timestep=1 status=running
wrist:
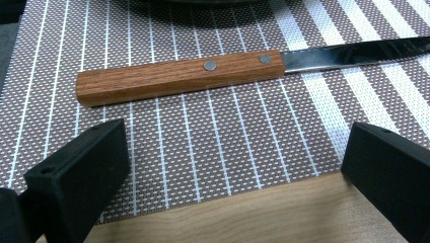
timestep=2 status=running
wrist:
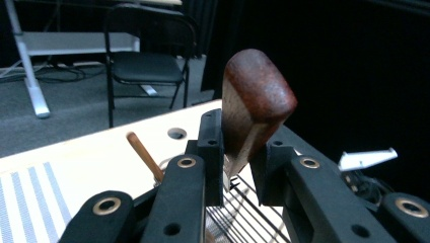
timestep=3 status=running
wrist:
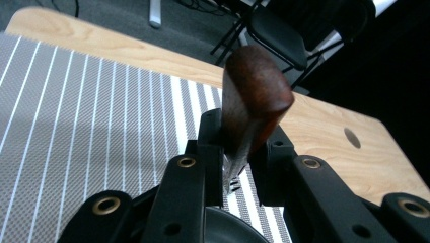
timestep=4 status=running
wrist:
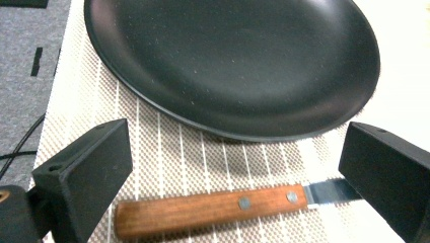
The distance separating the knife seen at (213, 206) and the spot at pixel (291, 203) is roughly 1.7 inches.
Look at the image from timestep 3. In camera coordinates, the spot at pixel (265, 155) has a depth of 3.1 inches.
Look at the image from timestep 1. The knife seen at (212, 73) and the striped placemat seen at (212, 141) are 1.3 inches apart.
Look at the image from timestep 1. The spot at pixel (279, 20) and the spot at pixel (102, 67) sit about 4.2 inches from each other.
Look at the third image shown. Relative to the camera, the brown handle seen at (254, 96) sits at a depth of 2.1 inches.
